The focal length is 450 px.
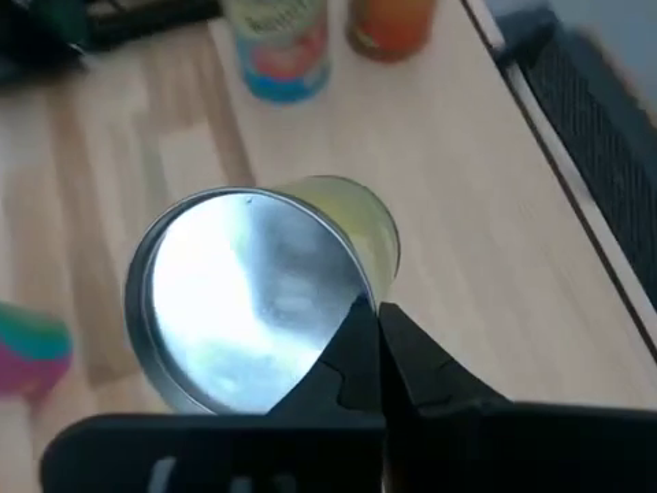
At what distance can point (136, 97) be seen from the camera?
0.38 m

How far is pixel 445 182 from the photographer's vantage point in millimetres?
301

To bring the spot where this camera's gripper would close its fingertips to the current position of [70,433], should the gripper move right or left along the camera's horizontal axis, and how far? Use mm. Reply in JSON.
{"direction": "left", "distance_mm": 29}

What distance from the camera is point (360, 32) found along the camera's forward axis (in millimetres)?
319

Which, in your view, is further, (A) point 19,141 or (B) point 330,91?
(A) point 19,141

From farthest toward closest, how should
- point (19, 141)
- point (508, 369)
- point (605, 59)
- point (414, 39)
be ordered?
1. point (605, 59)
2. point (19, 141)
3. point (414, 39)
4. point (508, 369)

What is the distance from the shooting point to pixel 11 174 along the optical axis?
36.2cm

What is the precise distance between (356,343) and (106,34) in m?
0.42

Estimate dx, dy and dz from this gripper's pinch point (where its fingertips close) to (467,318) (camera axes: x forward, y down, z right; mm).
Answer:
(164, 26, 76)

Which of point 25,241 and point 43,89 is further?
point 43,89

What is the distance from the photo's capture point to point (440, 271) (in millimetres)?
282

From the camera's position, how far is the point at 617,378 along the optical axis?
0.856 ft

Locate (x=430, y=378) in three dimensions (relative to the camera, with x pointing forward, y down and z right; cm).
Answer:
(6.8, 2.0, 1.6)

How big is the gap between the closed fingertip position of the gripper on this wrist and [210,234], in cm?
5.1

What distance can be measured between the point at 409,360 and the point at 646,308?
11.61 inches

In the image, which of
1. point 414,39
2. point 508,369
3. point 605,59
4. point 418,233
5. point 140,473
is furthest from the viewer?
point 605,59

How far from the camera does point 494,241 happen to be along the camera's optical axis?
11.33 inches

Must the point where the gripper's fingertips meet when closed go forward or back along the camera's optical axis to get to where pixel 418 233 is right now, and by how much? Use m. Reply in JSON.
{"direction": "forward", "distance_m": 0.181}

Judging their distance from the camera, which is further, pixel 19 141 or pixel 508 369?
pixel 19 141

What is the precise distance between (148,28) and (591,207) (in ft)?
1.32

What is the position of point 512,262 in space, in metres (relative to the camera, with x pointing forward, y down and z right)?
(0.283, 0.010, 0.118)

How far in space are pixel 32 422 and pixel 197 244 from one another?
274mm

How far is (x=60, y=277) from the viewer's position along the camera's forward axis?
0.33m

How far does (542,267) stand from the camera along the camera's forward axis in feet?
0.92

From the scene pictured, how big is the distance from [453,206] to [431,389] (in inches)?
9.67

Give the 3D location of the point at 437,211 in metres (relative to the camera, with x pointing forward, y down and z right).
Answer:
(0.295, -0.023, 0.072)

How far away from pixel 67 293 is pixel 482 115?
333 mm
